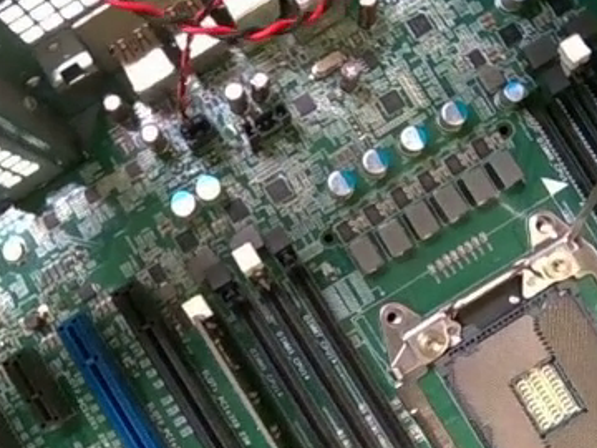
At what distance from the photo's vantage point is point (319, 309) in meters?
0.202

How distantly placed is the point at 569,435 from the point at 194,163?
0.486ft

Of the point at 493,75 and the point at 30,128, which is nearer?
the point at 30,128

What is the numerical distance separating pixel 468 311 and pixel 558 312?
1.11 inches

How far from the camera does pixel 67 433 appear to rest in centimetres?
20.5

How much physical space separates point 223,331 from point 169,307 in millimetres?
19

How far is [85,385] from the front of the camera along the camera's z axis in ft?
0.677

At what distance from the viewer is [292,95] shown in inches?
8.52

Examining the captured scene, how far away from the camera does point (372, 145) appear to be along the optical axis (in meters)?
0.214

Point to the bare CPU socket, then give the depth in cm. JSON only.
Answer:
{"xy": [544, 392], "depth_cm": 20.4}

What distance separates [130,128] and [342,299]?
8.8 centimetres

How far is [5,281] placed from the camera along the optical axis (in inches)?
8.30

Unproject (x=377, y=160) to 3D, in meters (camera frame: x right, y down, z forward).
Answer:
(0.024, -0.019, 0.205)

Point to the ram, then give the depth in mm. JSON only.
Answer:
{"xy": [251, 409], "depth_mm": 199}

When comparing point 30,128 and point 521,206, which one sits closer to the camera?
point 30,128

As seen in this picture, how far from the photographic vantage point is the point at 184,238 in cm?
21.1

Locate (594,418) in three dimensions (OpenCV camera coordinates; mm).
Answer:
(94, 62, 201)

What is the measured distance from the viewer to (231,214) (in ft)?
0.694
